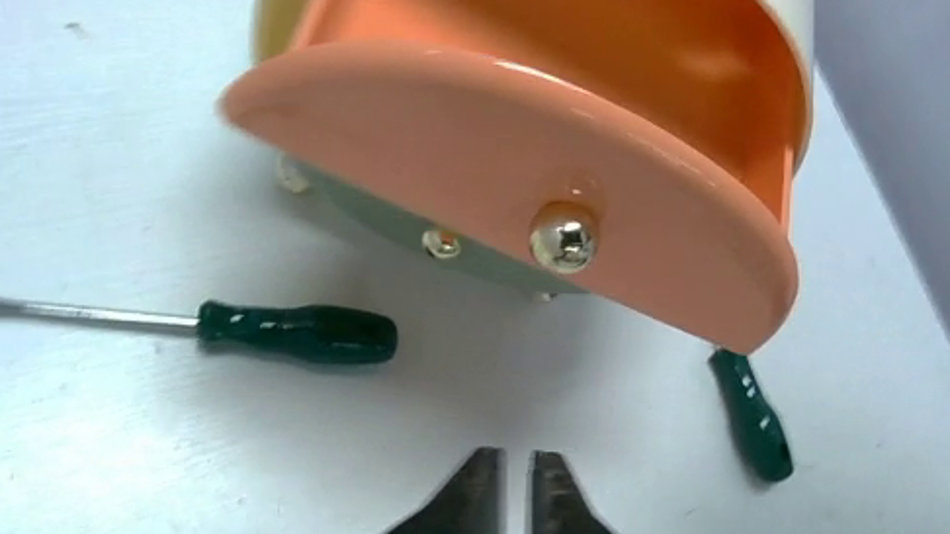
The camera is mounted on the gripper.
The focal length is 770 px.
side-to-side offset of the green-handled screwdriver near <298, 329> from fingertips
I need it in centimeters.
left: 12.0 cm
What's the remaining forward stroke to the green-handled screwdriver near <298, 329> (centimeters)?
18.1 cm
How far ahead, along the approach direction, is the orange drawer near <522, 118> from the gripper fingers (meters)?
0.107 m
